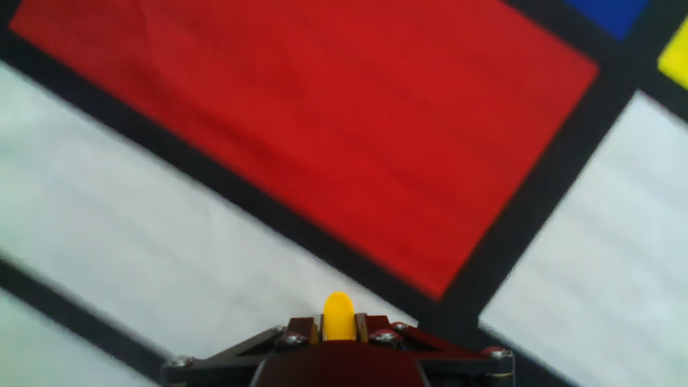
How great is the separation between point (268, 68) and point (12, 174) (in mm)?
159

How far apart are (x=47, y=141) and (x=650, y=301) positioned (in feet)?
1.191

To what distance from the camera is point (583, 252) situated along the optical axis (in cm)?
28.6

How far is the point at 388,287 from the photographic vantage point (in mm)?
286

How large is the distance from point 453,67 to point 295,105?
0.306ft

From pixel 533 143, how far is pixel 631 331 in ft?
0.417

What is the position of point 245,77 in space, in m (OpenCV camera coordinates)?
(-0.058, -0.063, 0.278)

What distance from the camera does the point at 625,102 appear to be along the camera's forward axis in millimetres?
281

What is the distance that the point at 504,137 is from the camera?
28.2cm

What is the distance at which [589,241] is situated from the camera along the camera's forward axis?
286 millimetres

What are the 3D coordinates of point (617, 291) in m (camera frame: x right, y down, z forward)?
(0.160, 0.061, 0.288)

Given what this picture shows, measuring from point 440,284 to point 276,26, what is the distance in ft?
0.579

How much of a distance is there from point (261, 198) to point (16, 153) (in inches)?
5.57

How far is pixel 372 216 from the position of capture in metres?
0.283

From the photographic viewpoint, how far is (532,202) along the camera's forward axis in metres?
0.284

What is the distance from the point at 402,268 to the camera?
28.6 cm

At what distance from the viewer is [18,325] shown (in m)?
0.284

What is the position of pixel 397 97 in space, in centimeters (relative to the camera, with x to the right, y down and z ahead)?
(2.9, -5.3, 27.9)
